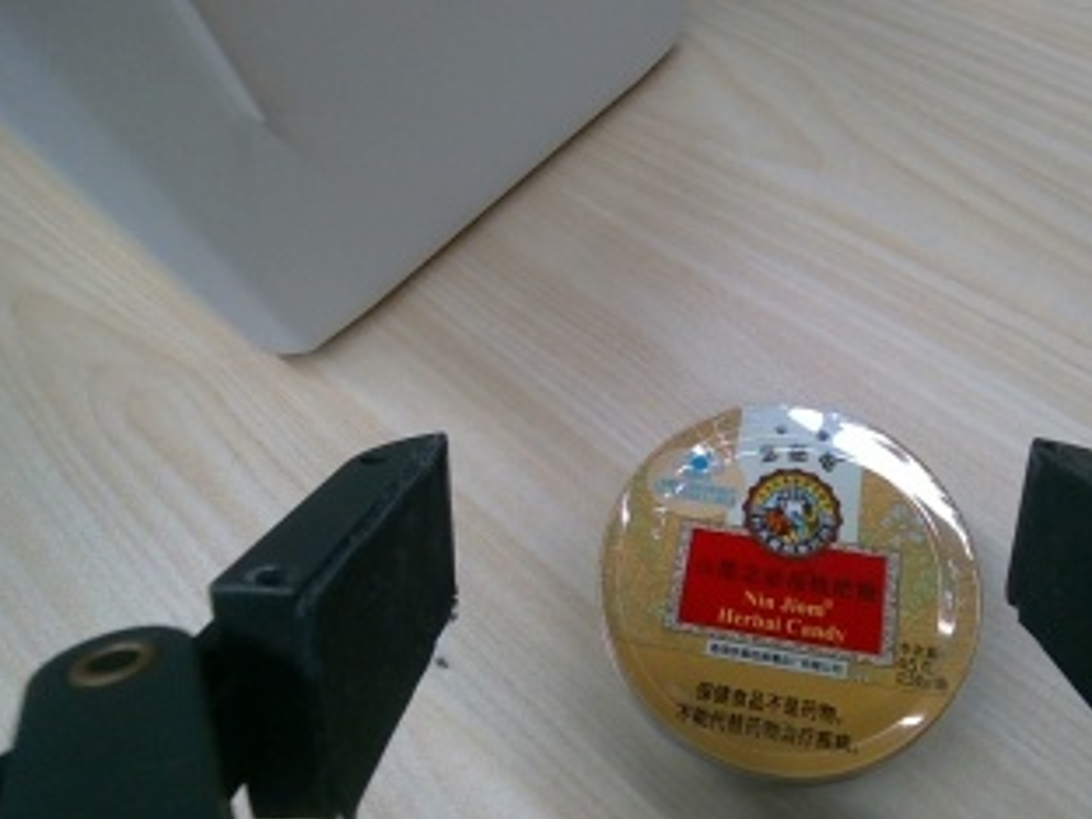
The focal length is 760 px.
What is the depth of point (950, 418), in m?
0.178
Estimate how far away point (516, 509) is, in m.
0.174
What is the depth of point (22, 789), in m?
0.047
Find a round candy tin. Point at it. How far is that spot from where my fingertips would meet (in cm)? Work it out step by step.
Where the fingertips would meet: at (717, 464), depth: about 11.2 cm
Round candy tin: at (789, 568), depth: about 13.9 cm
Forward = object depth - fingertip depth = 13.9 - 11.2 = 2.7 cm
Right of the fingertips: about 1.5 cm
Down from the fingertips: about 2.1 cm
Straight-line distance = sqrt(forward^2 + right^2 + down^2) = sqrt(2.7^2 + 1.5^2 + 2.1^2) = 3.7 cm
